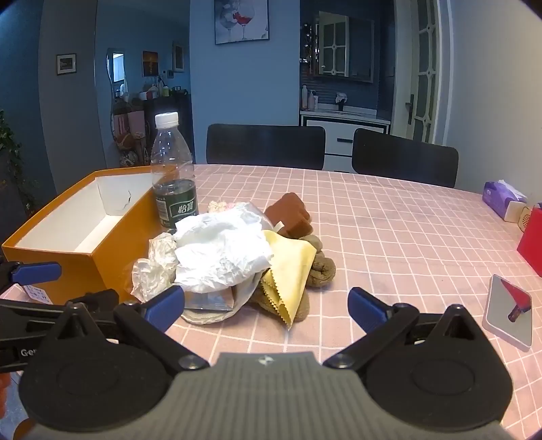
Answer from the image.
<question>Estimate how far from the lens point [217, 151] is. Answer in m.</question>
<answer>Its depth is about 0.838 meters.</answer>
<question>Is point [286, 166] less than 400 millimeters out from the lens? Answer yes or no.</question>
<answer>no</answer>
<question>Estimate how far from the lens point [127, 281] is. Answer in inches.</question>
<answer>Roughly 10.6 inches.</answer>
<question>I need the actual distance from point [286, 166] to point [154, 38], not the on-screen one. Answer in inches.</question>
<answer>133.3 inches or so.</answer>
